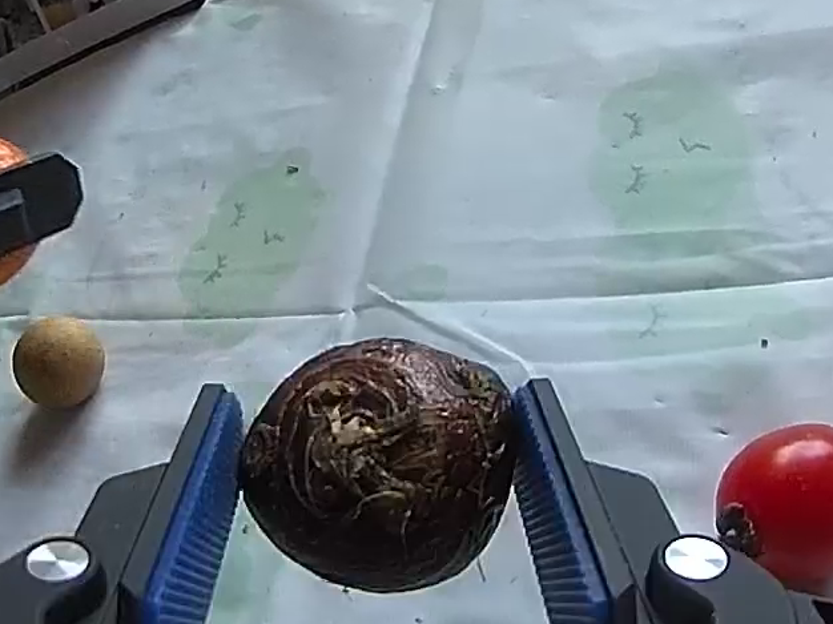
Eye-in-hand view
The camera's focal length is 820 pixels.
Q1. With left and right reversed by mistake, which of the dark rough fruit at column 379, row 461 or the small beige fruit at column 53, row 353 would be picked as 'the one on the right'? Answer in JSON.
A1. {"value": "the small beige fruit"}

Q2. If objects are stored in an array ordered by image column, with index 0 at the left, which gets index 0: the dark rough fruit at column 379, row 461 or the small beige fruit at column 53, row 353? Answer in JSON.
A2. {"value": "the small beige fruit"}

